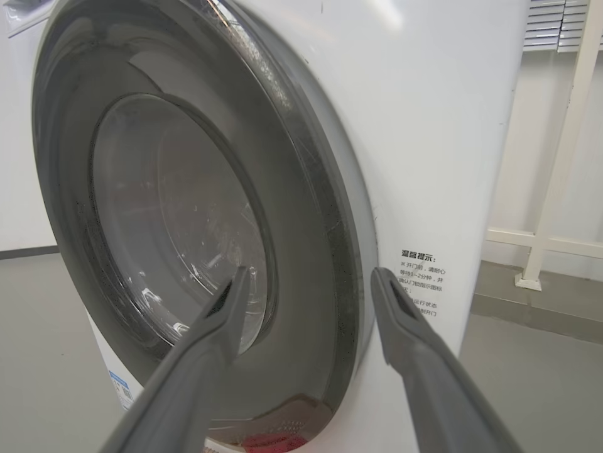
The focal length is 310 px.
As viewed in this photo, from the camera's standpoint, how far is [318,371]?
23.2 centimetres

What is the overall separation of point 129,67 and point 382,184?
0.224 meters

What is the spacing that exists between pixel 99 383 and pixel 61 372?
130mm

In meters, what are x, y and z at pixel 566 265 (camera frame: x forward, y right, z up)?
(0.934, 0.810, -0.121)

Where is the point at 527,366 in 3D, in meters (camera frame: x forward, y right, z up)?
(0.723, 0.536, -0.332)

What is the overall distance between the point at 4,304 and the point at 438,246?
1.399m

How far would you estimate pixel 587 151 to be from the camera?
79.8cm

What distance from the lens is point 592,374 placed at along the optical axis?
0.688m

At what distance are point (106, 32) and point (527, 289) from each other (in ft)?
3.586

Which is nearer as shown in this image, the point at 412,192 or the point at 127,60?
the point at 412,192

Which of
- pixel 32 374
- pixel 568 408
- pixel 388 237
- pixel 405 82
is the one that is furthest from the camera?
pixel 32 374

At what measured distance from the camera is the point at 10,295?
1.064 m

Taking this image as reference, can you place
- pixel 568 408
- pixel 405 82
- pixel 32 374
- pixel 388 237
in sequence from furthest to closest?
1. pixel 32 374
2. pixel 568 408
3. pixel 388 237
4. pixel 405 82

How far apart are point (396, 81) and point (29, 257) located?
1780 mm

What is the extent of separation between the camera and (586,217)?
843mm

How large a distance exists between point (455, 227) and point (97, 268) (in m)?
0.440

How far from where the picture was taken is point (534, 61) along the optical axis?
0.788 meters

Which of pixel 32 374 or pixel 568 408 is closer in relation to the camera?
pixel 568 408

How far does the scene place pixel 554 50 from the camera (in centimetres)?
76.3

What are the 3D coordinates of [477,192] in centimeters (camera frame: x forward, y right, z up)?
(18.0, 10.2, 2.0)

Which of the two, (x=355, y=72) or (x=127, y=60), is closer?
(x=355, y=72)

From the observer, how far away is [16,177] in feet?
3.997

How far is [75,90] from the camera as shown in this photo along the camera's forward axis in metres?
0.292
